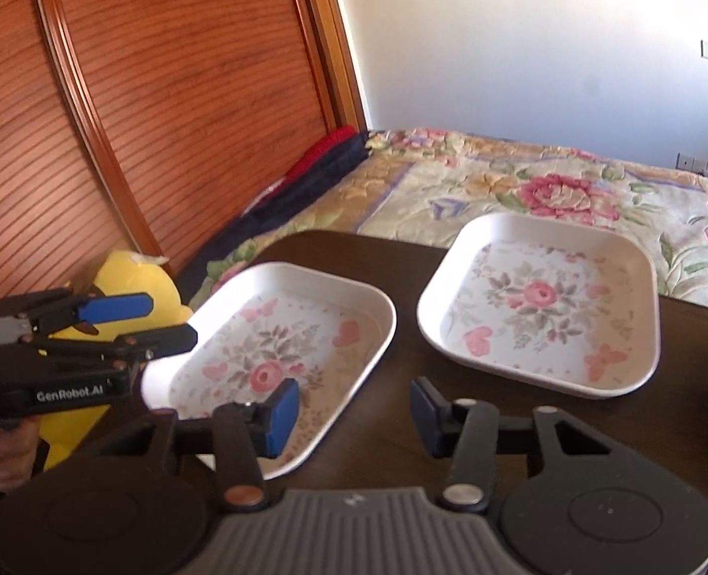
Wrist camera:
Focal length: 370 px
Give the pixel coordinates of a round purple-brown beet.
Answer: Not in frame.
How far from the camera would you say the surface at (437, 0) is, in inches? Just the number.
Answer: 53.5
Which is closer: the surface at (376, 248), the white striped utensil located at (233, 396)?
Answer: Not visible.
Give me the range from the camera to the surface at (308, 554). Answer in inches. Just the number.
Answer: 1.7
